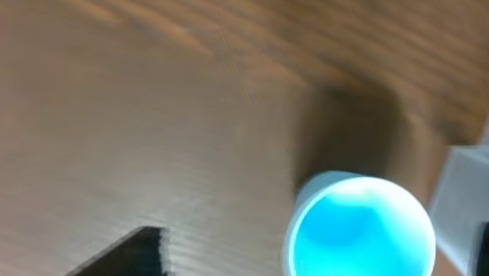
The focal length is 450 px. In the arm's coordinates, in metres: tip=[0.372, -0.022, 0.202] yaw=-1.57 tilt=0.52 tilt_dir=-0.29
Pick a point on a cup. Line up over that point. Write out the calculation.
Cup: pixel (359, 238)
Going straight down, the gripper lands at: (257, 151)
Gap right in the picture ≈ 0.071 m
Gap up in the picture ≈ -0.060 m
Picture right, in the arm's axes = (cos(yaw), sin(yaw)) = (cos(-1.57), sin(-1.57)) = (0.001, -1.000)
Picture up, in the arm's axes = (-sin(yaw), cos(yaw)) = (1.000, 0.001)
Move = gap right × picture right + gap up × picture up = 0.071 × (0.001, -1.000) + (-0.060) × (1.000, 0.001) = (-0.060, -0.071) m
New position = tip + move = (0.372, -0.022) + (-0.060, -0.071) = (0.312, -0.093) m
Distance to move = √((-0.060)² + (-0.071)²) = 0.093 m
Lined up before moving (within 0.02 m)? 0.093 ≥ 0.02, so no
